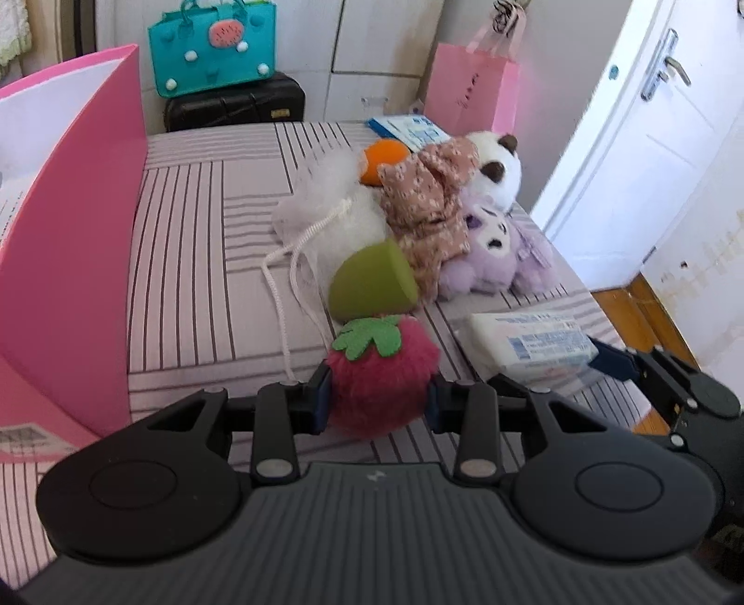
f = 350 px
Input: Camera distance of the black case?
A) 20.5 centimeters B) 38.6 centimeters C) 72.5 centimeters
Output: C
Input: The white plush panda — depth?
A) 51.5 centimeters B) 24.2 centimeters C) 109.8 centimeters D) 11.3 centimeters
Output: B
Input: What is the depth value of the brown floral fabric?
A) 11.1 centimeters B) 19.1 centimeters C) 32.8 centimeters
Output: B
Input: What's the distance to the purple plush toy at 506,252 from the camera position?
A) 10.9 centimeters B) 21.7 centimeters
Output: B
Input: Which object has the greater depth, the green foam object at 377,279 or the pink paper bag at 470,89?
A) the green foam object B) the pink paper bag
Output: B
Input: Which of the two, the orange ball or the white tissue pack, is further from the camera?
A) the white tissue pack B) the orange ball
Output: B
